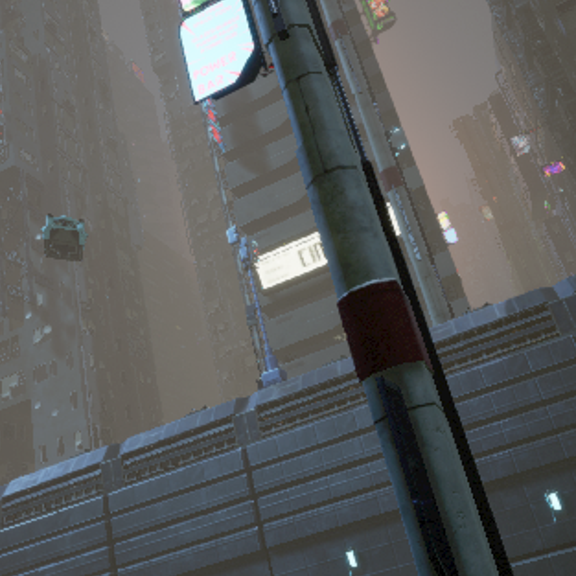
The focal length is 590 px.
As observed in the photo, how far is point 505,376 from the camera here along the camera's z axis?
1829 cm

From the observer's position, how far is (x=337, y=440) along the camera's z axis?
19.9 metres

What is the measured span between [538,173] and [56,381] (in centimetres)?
4578

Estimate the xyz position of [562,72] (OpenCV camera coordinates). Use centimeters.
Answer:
(1647, -1270, 3493)

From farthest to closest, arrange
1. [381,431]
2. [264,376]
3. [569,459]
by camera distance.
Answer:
[264,376]
[569,459]
[381,431]

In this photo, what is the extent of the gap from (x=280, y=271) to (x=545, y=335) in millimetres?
19858

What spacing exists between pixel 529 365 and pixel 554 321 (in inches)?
72.2

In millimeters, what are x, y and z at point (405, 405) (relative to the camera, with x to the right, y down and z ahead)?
(1357, 1362, 6520)

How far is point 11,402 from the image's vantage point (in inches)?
1782

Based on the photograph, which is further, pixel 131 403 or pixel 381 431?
pixel 131 403

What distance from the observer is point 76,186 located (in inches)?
2100

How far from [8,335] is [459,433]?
1849 inches

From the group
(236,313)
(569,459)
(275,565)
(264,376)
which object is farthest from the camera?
(236,313)

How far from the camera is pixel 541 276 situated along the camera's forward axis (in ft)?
238

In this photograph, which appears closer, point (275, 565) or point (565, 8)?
point (275, 565)

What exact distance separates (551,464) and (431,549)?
13.7 meters

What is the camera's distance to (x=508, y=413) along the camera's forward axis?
17895mm

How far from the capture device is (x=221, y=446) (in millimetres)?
22139

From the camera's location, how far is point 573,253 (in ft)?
168

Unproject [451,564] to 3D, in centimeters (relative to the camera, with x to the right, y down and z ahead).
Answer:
(166, 279, 561)

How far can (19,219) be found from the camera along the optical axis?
169ft

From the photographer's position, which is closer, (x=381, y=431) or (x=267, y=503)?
(x=381, y=431)

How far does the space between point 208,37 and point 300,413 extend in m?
13.7
